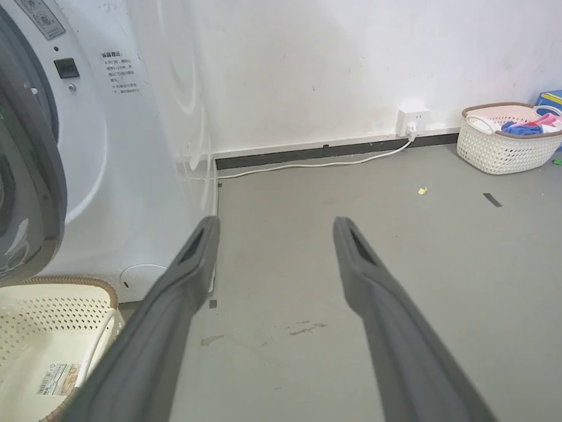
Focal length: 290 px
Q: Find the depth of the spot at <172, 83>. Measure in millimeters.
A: about 445 mm
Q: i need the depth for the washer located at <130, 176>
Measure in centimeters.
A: about 40.2 cm
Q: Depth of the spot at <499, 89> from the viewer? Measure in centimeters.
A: about 99.4 cm
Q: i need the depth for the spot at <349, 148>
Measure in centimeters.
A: about 103.0 cm
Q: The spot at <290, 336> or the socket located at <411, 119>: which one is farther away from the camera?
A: the socket located at <411, 119>
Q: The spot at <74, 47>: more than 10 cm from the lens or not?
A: yes
